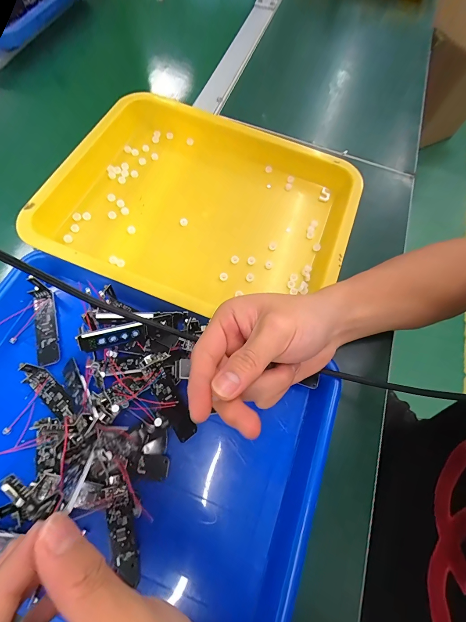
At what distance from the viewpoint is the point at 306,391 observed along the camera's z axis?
0.879 feet

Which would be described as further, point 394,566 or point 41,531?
point 394,566

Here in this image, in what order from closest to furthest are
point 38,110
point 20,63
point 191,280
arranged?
1. point 191,280
2. point 20,63
3. point 38,110

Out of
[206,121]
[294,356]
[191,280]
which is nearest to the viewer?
[294,356]

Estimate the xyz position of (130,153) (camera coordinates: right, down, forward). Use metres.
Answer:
(-0.134, -0.205, 0.373)

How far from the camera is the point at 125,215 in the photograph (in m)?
0.336

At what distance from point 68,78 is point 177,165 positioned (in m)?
0.380

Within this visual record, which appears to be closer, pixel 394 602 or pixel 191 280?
pixel 191 280

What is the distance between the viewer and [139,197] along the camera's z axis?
1.140 feet

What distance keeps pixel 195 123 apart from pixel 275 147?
109 mm

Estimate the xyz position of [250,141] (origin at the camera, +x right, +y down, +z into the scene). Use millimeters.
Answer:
(23, -220, 370)

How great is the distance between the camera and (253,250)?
33.2 centimetres

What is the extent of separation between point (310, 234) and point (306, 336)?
20.0 centimetres

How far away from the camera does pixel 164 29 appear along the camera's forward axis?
1063 millimetres

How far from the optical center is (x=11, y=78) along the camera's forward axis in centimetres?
49.1

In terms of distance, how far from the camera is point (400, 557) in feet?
1.339

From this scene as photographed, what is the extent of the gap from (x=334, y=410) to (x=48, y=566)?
230mm

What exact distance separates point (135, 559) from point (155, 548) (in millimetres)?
21

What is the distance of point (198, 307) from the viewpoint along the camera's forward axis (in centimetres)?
27.3

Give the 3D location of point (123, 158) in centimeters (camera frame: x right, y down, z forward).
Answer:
(-14.0, -19.5, 36.6)

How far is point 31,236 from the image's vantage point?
0.285 m

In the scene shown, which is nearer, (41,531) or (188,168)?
(41,531)

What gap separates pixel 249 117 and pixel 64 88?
840 millimetres
